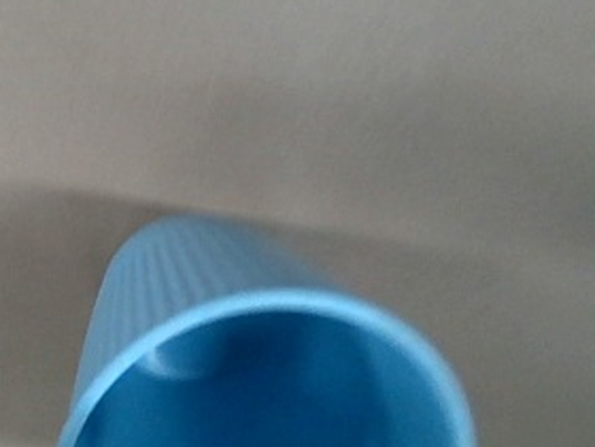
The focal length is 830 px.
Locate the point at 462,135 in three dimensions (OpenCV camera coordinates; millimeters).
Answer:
(48, -26, 254)

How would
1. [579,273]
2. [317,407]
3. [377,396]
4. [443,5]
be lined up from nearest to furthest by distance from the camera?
[377,396] → [317,407] → [443,5] → [579,273]

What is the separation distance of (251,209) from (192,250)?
6.0 cm

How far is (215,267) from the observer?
0.164 meters

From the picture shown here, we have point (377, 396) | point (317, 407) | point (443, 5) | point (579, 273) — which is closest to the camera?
point (377, 396)

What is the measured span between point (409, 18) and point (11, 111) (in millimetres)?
116

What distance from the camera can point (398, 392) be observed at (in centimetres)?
18.7

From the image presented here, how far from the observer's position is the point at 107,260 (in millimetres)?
239

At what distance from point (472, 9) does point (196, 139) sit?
0.288ft

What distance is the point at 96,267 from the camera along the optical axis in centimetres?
23.9

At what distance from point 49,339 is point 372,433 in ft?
0.337

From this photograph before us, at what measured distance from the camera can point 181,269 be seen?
16.5 cm

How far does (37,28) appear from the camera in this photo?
216 millimetres

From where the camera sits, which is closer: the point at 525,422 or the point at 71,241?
the point at 71,241

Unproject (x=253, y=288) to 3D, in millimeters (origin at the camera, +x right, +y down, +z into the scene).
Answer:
(-8, 11, 144)

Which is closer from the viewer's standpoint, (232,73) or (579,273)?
(232,73)

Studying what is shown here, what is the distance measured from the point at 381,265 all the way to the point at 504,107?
0.195 feet

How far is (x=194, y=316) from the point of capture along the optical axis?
0.437 ft

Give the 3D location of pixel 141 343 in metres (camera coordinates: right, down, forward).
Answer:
(-0.024, 0.019, 0.126)

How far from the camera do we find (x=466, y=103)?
0.828 ft

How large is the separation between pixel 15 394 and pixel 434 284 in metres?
0.134

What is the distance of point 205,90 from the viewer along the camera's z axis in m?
0.233

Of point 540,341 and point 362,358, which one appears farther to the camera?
point 540,341
